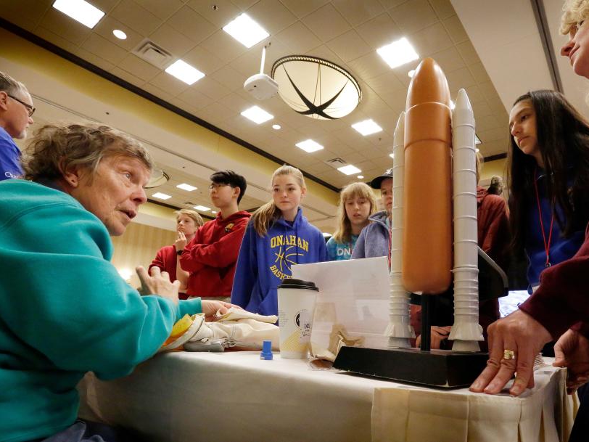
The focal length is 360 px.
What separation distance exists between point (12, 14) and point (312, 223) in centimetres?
782

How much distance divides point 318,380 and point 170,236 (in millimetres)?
13579

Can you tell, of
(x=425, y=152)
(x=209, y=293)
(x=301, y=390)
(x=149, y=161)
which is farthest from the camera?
(x=209, y=293)

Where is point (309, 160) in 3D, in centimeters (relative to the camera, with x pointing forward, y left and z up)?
(806, -34, 134)

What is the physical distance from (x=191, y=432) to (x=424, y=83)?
2.53 feet

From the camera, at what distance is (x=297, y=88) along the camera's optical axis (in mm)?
4679

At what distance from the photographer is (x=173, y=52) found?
501 cm

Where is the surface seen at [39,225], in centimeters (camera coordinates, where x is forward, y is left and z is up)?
(66, 45, -1)

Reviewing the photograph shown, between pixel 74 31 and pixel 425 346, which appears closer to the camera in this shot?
pixel 425 346

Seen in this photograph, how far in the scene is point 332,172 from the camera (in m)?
8.61

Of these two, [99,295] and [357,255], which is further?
[357,255]

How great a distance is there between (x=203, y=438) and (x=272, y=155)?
7497 millimetres

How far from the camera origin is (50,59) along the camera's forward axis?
513 cm

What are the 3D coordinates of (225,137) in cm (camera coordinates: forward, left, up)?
(724, 136, 165)

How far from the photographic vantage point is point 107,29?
469cm

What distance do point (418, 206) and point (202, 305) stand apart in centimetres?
76

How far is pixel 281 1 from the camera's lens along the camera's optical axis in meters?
4.03

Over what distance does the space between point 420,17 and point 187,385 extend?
181 inches

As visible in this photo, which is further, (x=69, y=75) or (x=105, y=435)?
(x=69, y=75)

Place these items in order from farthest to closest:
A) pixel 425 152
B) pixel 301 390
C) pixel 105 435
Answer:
pixel 105 435 > pixel 425 152 > pixel 301 390

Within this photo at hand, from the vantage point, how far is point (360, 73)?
202 inches

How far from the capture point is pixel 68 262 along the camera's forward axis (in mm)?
618

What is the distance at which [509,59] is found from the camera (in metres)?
4.02
